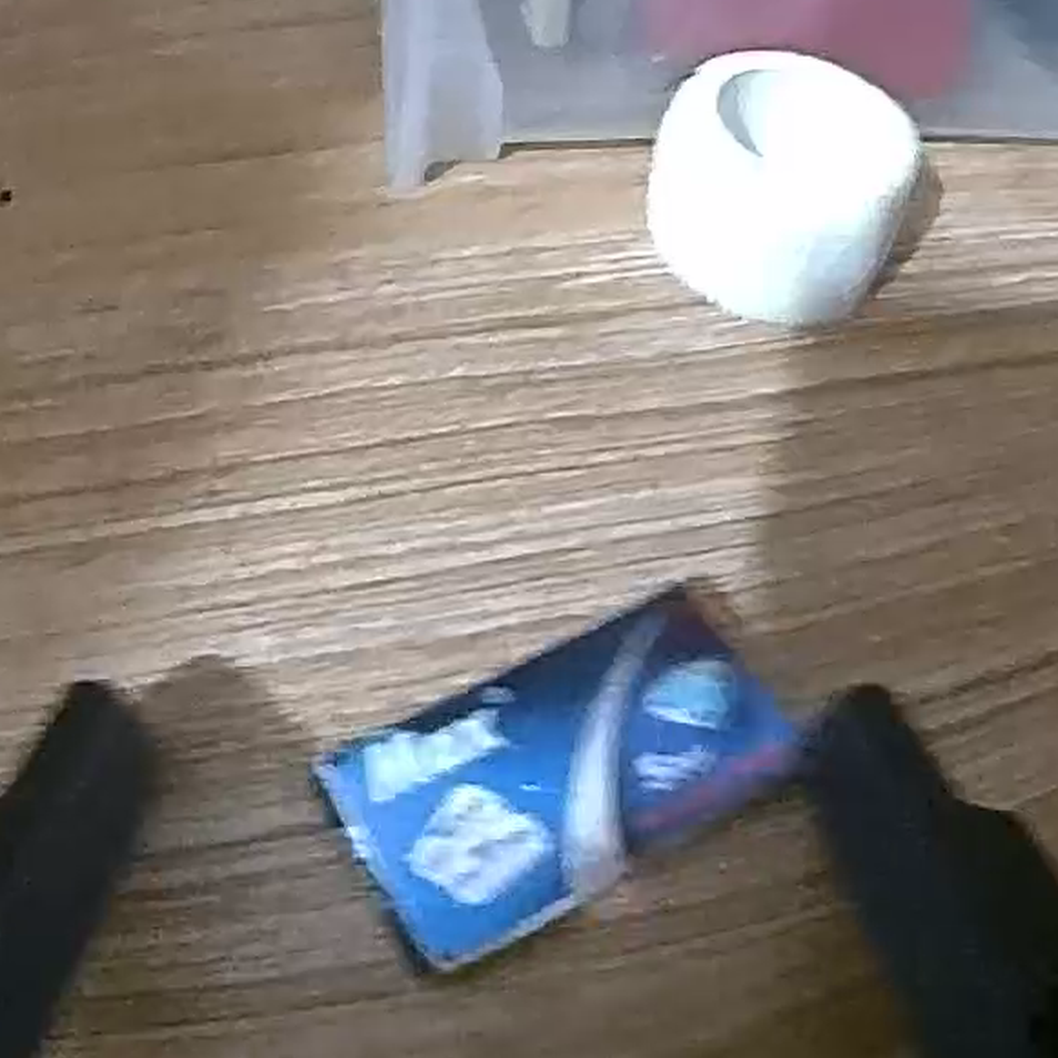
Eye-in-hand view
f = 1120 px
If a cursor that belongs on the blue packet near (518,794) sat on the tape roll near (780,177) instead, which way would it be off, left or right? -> right
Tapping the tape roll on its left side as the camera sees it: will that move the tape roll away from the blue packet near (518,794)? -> yes
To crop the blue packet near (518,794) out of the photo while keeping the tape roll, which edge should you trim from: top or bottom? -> bottom
